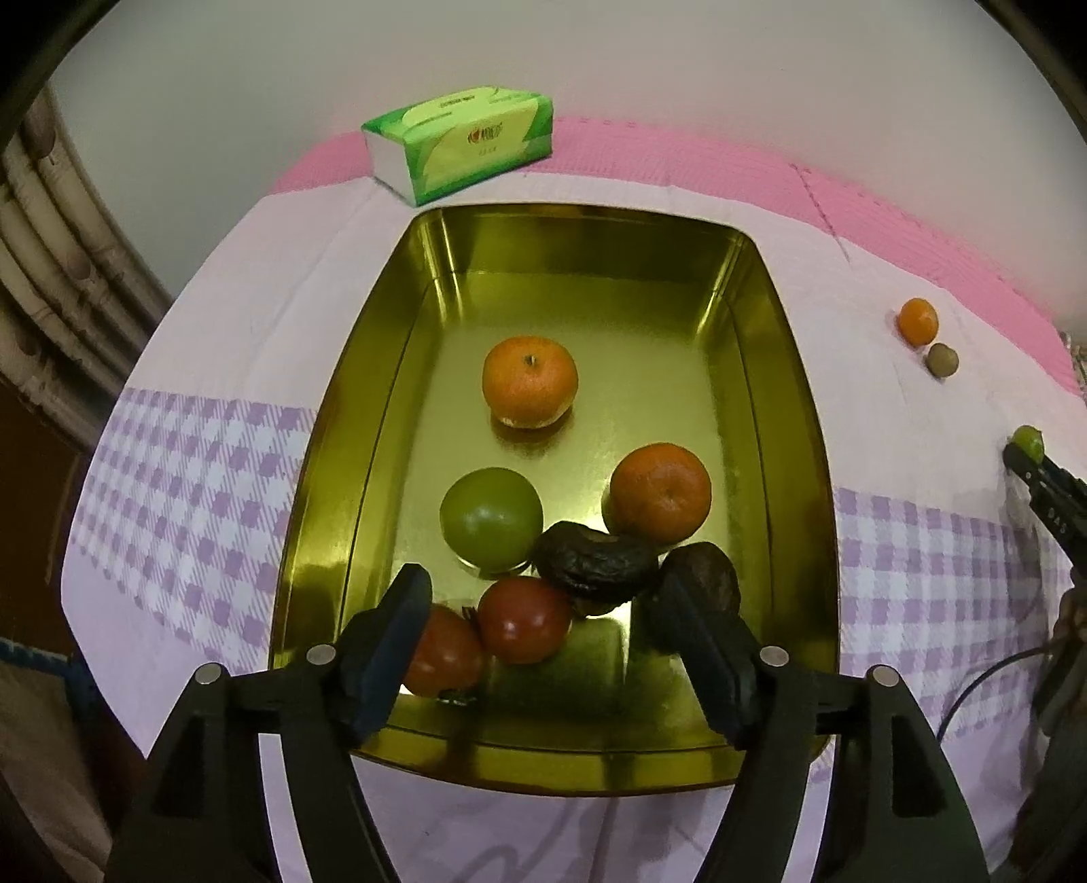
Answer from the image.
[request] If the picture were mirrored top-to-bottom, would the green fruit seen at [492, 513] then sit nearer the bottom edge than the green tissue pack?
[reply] no
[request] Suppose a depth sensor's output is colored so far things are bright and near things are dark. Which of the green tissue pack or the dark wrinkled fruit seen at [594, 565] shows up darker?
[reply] the dark wrinkled fruit
